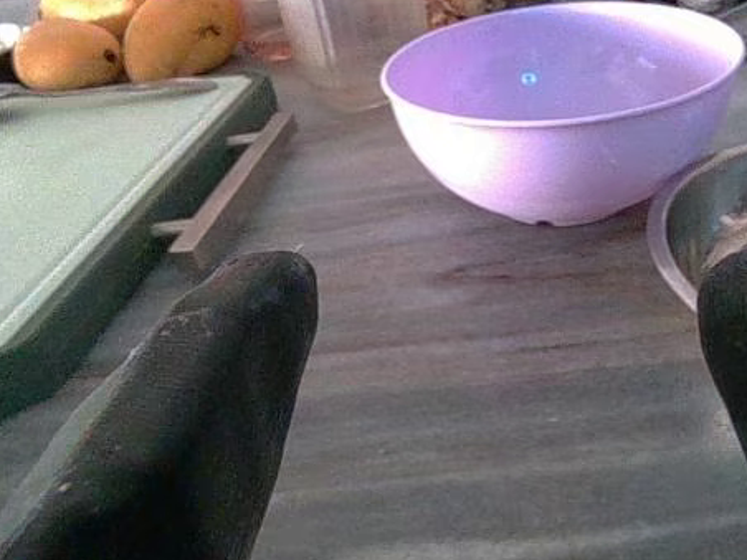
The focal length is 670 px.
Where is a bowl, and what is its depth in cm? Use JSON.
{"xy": [585, 121], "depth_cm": 20.2}
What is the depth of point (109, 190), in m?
0.304
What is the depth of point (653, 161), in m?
0.222
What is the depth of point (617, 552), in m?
0.155
